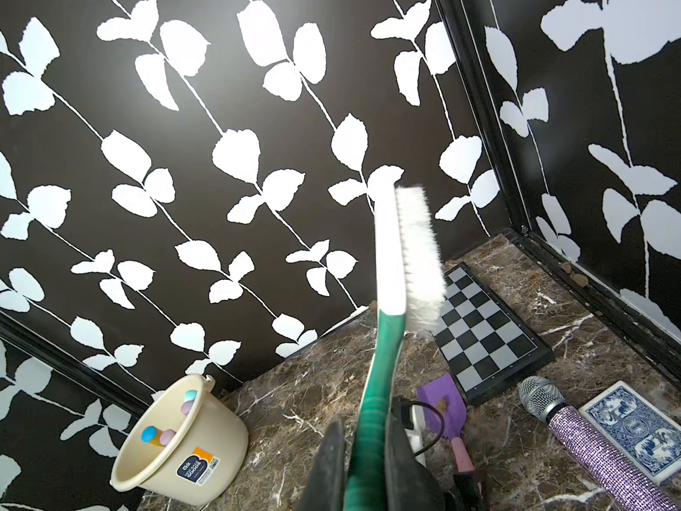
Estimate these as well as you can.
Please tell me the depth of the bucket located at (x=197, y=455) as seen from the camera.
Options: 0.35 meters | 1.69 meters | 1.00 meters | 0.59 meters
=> 0.59 meters
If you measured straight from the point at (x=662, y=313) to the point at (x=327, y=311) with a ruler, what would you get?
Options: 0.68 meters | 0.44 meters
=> 0.68 meters
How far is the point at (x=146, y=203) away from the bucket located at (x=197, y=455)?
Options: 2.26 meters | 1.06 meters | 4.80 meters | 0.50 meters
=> 0.50 meters
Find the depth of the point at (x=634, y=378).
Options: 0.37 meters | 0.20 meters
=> 0.37 meters
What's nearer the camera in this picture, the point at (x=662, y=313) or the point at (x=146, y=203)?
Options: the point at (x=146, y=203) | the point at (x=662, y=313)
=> the point at (x=662, y=313)
